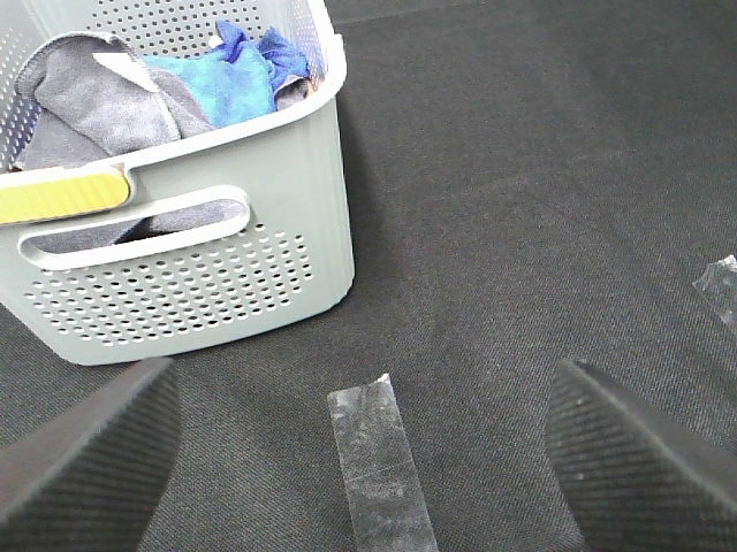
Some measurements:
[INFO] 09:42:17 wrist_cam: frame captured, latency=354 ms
From where the camera is, is the spot at column 582, row 291 the more distant one compared to the perforated grey basket near column 209, row 270? Yes or no? Yes
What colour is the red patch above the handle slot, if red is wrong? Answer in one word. Yellow
Let me know the depth of the bright blue cloth near column 232, row 75. In cm, please. Round it. Roughly 53cm
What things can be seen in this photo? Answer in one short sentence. There is a basket of cloths, strips of clear tape on a dark fabric surface, and two ridged gripper fingers.
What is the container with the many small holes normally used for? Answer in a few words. Holding laundry or household items
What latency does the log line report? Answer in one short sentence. The reported latency is 354 ms.
